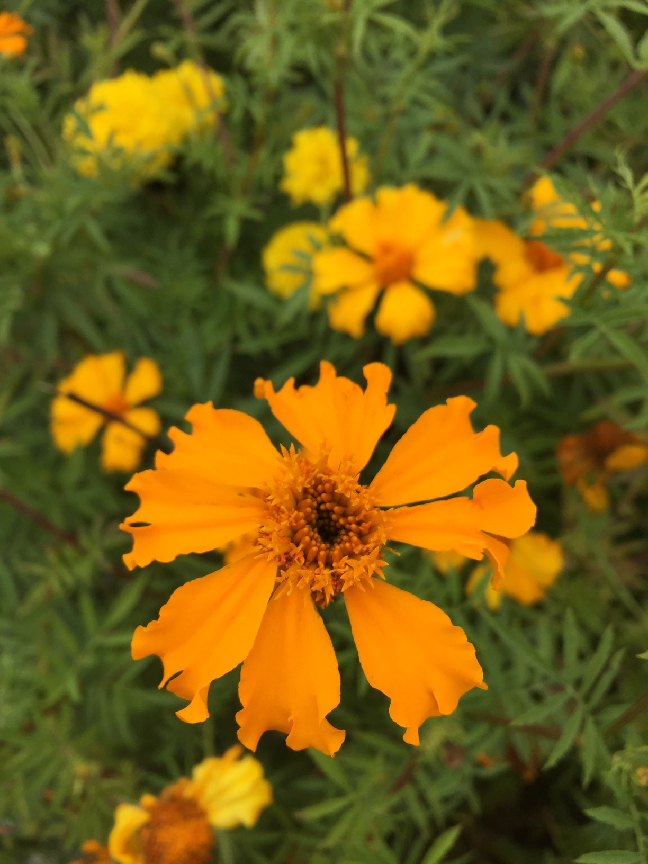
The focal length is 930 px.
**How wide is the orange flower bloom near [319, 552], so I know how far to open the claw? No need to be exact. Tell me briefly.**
Around 5 centimeters across.

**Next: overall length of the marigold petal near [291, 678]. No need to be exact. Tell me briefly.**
I'd put the marigold petal near [291, 678] at 2 centimeters.

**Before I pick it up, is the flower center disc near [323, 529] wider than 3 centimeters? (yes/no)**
no

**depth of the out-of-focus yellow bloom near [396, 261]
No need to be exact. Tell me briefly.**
Approximately 19 centimeters.

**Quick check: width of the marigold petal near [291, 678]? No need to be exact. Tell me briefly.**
I'd say 1 centimeter.

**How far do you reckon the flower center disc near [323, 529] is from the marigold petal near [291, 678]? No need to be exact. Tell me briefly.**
Straight line: 2 centimeters.

